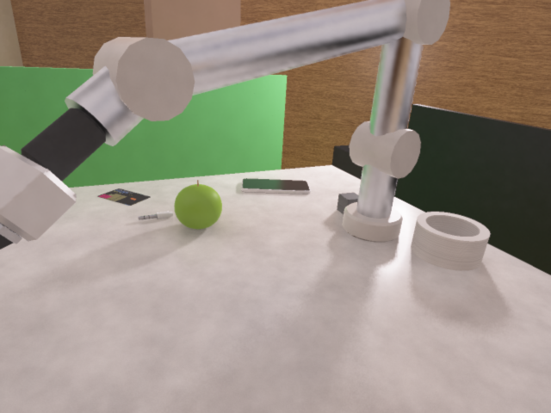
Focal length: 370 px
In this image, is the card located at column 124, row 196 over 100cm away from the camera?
No
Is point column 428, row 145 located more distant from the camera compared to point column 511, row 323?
Yes
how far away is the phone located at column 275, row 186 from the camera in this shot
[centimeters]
About 79.8cm
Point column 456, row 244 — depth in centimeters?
About 51.6cm
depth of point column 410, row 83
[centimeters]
About 52.3cm
